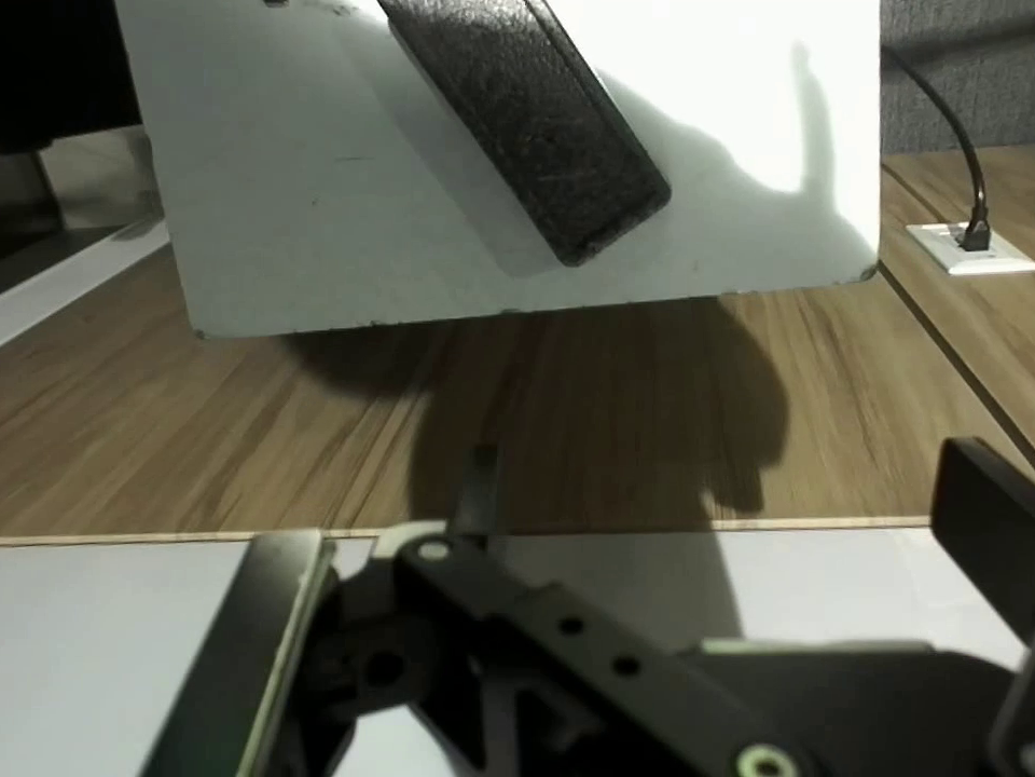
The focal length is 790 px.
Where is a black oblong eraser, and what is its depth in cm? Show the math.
Pixel: (494, 52)
Endpoints: (474, 137), (582, 58)
Span in the image = √((582 - 474)² + (137 - 58)²) = 134 px
Real span ≈ 5.0 cm
Depth = focal length × real span / span in the image = 790 × 5.0 / 134 = 29.5 cm
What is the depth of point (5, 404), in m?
0.680
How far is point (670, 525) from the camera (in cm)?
47.5
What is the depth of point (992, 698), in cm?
8.7
